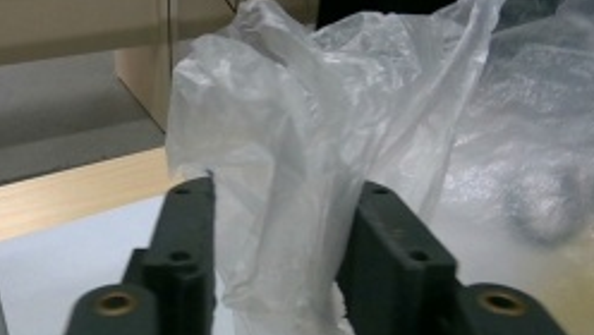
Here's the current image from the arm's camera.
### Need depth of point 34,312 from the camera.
It's 27.6 centimeters away.

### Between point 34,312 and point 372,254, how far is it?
It comes to 25.7 centimeters.

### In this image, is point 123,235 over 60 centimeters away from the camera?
no

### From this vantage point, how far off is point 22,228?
I'd say 36.0 centimeters.

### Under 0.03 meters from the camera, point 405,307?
no

